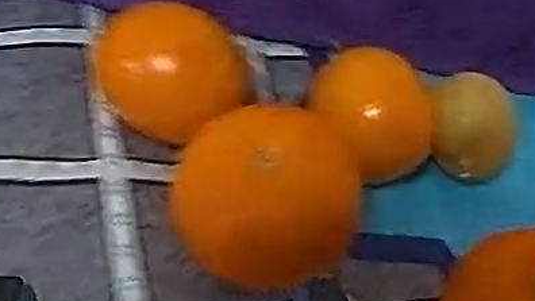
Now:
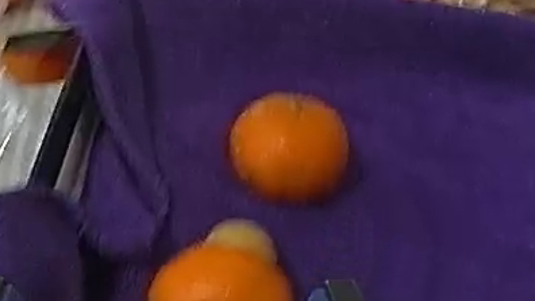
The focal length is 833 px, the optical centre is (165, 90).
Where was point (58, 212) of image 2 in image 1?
out of view
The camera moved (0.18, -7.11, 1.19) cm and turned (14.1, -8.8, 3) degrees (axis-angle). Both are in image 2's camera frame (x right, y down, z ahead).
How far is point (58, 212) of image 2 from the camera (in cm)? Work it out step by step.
Match in image 1: out of view, so can't triangulate
Depth by eye ≈ 23.4 cm
